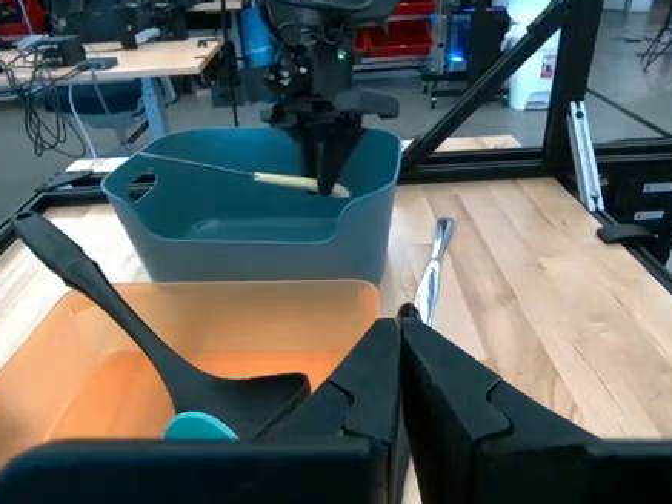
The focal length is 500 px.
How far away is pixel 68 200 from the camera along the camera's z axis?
699 mm

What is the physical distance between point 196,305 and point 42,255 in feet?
0.43

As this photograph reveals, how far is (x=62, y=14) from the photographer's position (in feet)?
8.74

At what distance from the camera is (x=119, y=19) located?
90.39 inches

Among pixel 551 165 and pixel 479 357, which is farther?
pixel 551 165

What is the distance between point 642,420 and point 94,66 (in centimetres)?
207.9

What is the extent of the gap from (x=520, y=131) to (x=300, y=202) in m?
2.88

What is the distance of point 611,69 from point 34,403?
492.3 centimetres

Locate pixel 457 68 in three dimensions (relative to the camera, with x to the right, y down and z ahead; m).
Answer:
(0.905, -1.364, 3.673)

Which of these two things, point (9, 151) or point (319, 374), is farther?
point (9, 151)

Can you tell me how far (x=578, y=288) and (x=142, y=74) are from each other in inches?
71.56

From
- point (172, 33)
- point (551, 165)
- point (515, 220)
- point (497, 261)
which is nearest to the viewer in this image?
point (497, 261)

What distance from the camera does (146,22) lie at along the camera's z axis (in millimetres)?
2391

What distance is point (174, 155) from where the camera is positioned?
0.57 metres

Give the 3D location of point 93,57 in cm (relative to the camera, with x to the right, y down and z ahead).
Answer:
(-98.5, -78.9, 205.5)

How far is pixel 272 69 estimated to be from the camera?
46.0 centimetres

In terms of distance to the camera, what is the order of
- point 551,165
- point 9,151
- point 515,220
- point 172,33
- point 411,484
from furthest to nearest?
point 9,151
point 172,33
point 551,165
point 515,220
point 411,484

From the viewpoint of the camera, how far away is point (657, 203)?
0.72 m

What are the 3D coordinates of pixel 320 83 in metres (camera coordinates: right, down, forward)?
(-0.014, -0.156, 0.463)

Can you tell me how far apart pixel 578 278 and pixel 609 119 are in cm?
330.8

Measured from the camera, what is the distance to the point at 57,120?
6.861 ft

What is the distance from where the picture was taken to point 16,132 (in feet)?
11.72

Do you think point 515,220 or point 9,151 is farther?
point 9,151
